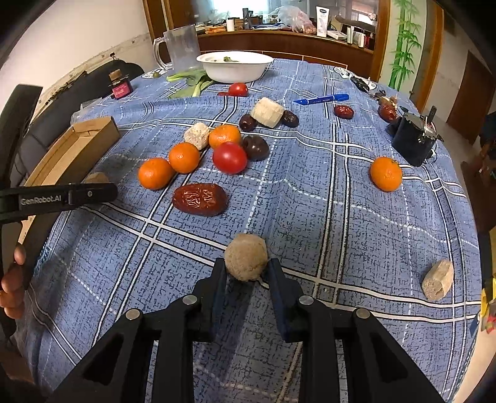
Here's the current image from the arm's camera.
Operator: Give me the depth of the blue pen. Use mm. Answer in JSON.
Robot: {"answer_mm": 262}
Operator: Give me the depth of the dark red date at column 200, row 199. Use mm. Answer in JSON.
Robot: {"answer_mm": 138}
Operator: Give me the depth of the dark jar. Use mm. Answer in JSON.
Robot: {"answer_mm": 353}
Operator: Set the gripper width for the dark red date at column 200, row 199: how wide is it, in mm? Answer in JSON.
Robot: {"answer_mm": 24}
